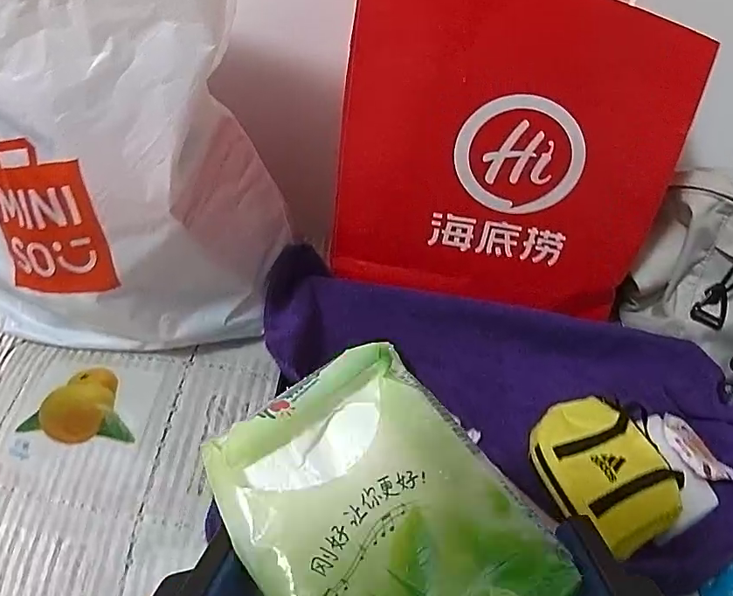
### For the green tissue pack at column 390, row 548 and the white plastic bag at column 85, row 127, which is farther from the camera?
Probably the white plastic bag.

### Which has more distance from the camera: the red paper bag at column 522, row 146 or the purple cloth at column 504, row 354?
The purple cloth sits farther back.

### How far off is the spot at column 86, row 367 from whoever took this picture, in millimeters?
About 348 mm from the camera.

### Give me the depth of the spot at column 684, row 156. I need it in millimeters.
Estimated at 438 mm.

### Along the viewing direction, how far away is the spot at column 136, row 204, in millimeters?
Depth: 260 mm.

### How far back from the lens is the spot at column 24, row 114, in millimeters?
Somewhere near 221 mm.

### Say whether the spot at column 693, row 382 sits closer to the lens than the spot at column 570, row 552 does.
No

